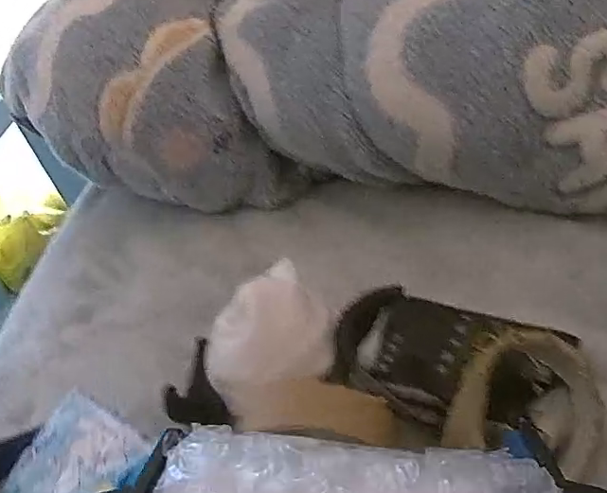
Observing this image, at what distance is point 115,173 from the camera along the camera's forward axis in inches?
12.53

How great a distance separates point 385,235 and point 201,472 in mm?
210

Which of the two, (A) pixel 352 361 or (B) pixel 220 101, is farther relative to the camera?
(B) pixel 220 101

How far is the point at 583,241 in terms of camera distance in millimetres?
242

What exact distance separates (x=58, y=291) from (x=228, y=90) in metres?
0.160

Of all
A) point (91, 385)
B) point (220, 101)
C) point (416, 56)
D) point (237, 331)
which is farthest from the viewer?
point (220, 101)

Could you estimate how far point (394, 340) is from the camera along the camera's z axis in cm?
20.4

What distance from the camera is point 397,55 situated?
245 mm

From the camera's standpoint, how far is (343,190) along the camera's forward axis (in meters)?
0.327

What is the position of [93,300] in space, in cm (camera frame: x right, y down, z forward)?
(-12.0, 2.9, 31.6)

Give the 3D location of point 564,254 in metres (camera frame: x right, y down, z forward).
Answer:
(0.116, 0.002, 0.240)

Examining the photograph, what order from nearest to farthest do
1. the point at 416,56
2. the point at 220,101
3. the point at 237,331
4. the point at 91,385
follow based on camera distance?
the point at 237,331 → the point at 416,56 → the point at 91,385 → the point at 220,101

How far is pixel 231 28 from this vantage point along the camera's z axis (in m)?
0.289

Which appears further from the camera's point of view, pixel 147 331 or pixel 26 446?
pixel 147 331

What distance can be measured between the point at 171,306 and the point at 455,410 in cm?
17.1

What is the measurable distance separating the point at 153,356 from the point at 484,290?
15.6cm

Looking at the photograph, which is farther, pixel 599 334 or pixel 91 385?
pixel 91 385

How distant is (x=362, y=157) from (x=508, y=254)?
82 mm

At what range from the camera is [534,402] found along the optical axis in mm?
172

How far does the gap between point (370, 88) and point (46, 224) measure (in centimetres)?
117.4

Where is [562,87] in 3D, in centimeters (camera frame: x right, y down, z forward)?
(10.6, -6.8, 21.9)

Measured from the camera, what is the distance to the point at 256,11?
28.2 cm

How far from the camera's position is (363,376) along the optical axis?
19.2 cm
